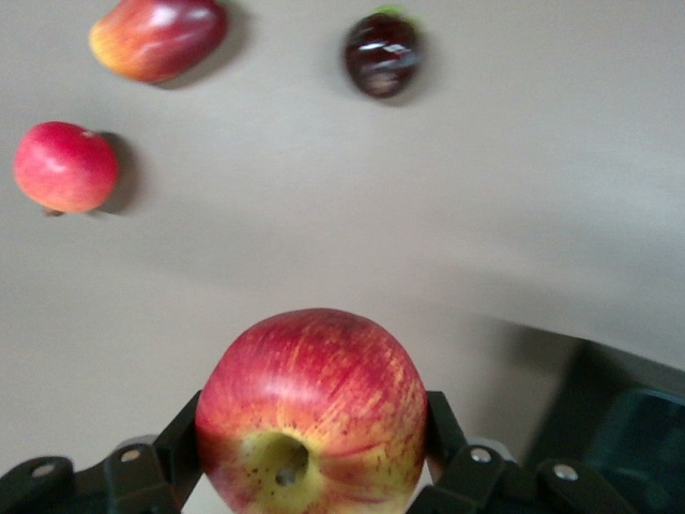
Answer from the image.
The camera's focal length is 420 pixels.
| distance the point at column 611, row 349 to the point at column 429, row 239 (millimetres) | 179 |
| more distant of the point at column 429, row 239 / the point at column 202, row 441 | point at column 429, row 239 |
| front-most of the point at column 170, row 358, the point at column 611, row 349 | point at column 611, row 349 |
| depth at the point at column 77, row 175 (millimetres) | 345 |
| the point at column 374, row 376 ↔ the point at column 202, row 441 distance (millimetres) | 57 |
| range to the point at column 374, row 376 (millimetres) | 120 |
